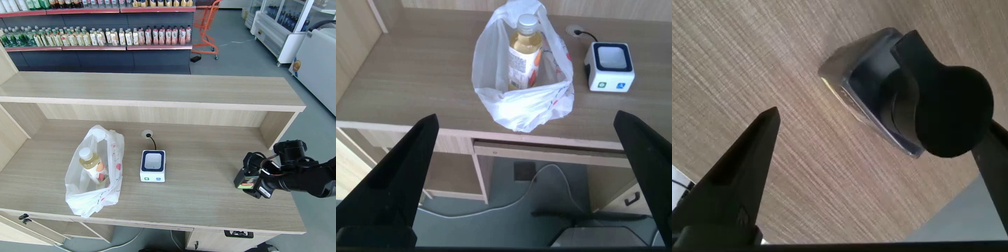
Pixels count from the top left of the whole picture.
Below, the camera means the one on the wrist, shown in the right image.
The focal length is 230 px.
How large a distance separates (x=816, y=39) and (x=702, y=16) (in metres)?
0.08

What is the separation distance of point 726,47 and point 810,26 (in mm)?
61

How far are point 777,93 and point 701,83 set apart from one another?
0.05 metres

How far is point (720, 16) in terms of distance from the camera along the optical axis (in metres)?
0.15

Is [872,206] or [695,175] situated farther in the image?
[872,206]

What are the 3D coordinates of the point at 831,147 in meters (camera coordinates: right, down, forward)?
(-0.007, 0.019, 0.198)

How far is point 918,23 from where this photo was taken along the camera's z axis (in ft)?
0.60

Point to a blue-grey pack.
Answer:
[860,105]

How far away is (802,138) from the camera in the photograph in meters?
0.19

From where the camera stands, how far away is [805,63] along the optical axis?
177 millimetres

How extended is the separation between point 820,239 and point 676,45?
197 millimetres

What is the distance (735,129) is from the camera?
176 mm

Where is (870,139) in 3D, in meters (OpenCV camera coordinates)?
(0.029, 0.012, 0.208)

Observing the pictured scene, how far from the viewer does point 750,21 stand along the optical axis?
0.528 ft

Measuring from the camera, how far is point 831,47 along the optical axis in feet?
0.59

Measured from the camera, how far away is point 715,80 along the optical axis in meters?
0.16

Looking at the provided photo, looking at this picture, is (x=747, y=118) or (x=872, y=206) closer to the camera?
(x=747, y=118)

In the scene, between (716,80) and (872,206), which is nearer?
(716,80)
